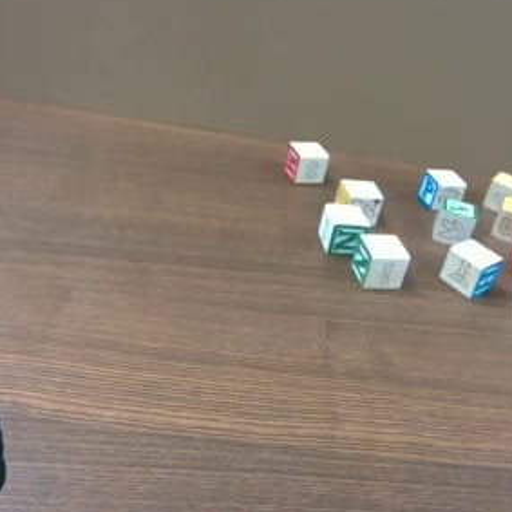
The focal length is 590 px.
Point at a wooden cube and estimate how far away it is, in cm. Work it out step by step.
Pixel: (382, 259)
Edge pixels: (353, 261), (409, 261)
Span in pixels = 409 − 353 = 56 px
Real span ≈ 4.0 cm
Depth = focal length × real span ÷ span in pixels = 590 × 4.0 ÷ 56 = 42.1 cm
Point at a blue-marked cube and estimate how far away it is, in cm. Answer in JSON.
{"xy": [442, 185], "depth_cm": 54.5}
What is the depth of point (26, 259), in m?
0.384
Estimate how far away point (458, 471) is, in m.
0.304
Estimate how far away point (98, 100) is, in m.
0.603
